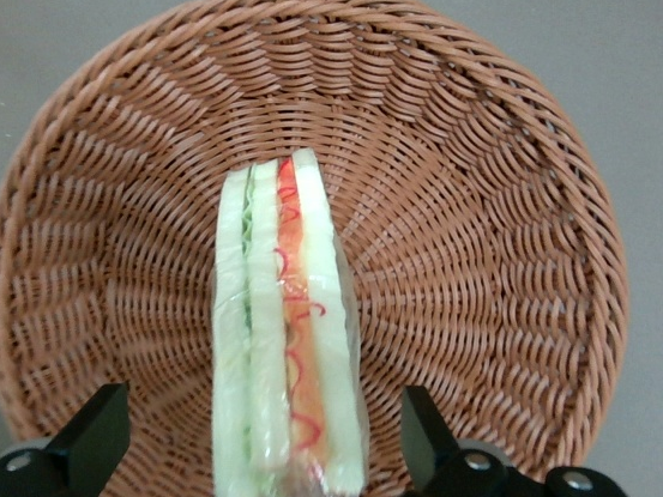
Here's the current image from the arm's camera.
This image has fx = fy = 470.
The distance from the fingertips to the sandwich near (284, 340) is 0.8 in.
